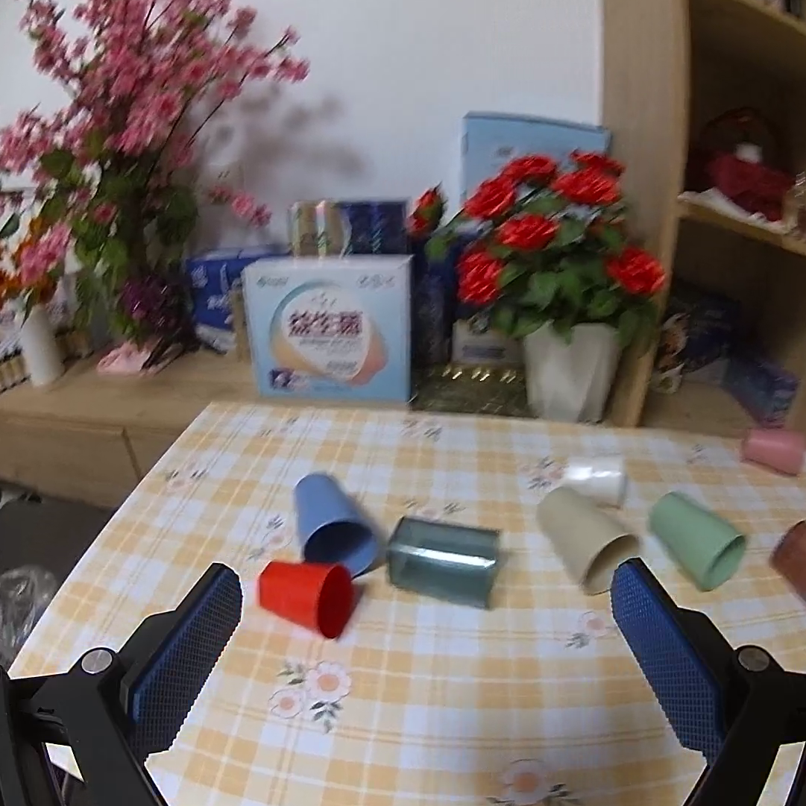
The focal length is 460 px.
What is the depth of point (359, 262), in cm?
67.7
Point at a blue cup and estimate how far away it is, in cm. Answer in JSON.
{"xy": [324, 510], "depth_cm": 40.6}
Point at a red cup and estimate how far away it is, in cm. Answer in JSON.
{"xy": [308, 594], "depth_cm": 33.2}
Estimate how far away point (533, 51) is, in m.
0.662
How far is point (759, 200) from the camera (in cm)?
59.6
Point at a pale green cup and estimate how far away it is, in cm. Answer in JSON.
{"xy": [706, 543], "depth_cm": 37.8}
